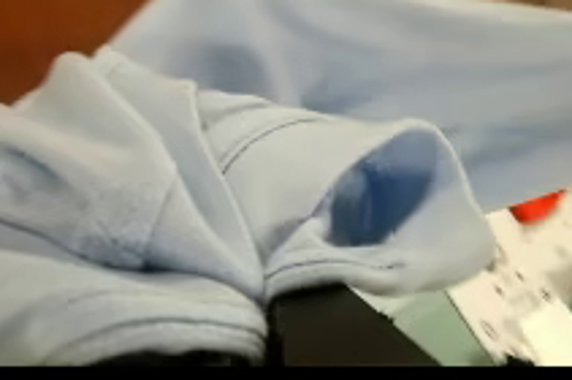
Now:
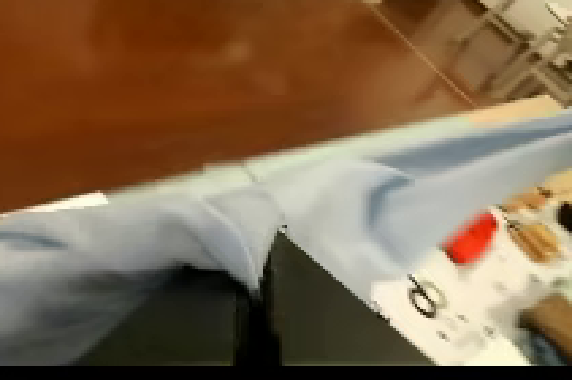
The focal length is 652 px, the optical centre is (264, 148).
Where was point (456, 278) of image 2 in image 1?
[519, 236]
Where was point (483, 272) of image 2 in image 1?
[545, 234]
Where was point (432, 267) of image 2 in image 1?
[497, 224]
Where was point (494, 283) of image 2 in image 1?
[556, 247]
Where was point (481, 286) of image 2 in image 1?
[542, 247]
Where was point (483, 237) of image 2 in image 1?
[551, 201]
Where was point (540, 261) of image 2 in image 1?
out of view
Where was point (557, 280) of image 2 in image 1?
out of view
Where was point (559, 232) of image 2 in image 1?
out of view
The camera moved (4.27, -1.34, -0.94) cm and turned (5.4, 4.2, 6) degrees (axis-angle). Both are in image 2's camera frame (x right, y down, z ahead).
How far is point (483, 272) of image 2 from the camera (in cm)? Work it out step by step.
Same point in image 1: (545, 234)
Lens distortion: small
Without the rotation = (545, 234) rotated by (-5.4, -4.2, -6) degrees = (504, 267)
Disparity in x = 504 − 483 = 21 px
Pixels from centre = 504 − 264 = 240 px
Depth = (focal length × move right − pixels from centre × move ahead) ÷ disparity = (652 × 4.27 − 240 × (-0.94)) ÷ 21 = (2784.04 − (-225.6)) ÷ 21 = 3009.64 ÷ 21 = 143.3 cm
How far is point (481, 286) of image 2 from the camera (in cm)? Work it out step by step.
Same point in image 1: (542, 247)
Lens distortion: small
Without the rotation = (542, 247) rotated by (-5.4, -4.2, -6) degrees = (503, 280)
Disparity in x = 503 − 481 = 22 px
Pixels from centre = 503 − 264 = 239 px
Depth = (focal length × move right − pixels from centre × move ahead) ÷ disparity = (652 × 4.27 − 239 × (-0.94)) ÷ 22 = (2784.04 − (-224.66)) ÷ 22 = 3008.7 ÷ 22 = 136.8 cm
